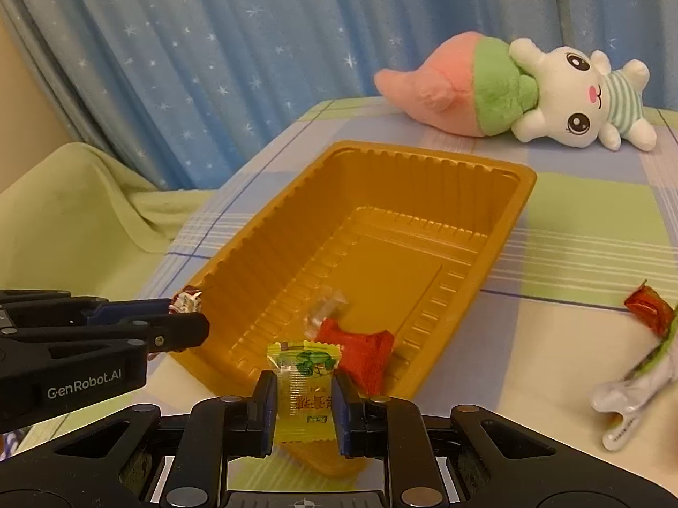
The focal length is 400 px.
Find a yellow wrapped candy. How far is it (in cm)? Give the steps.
Position in the image: (302, 387)
Edge pixels: (303, 340), (303, 444)
Apparent span = 444 - 340 = 104 px
Real span ≈ 3.9 cm
Distance = focal length * real span / apparent span = 400 * 3.9 / 104 = 15.0 cm
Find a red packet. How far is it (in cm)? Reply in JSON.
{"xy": [359, 352], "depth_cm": 26.8}
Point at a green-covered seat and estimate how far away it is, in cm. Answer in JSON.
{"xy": [36, 232], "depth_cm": 99.7}
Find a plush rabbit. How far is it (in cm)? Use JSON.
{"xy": [519, 87], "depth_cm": 36.1}
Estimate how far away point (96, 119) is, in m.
1.142
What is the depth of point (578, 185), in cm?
33.1
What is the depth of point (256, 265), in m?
0.354
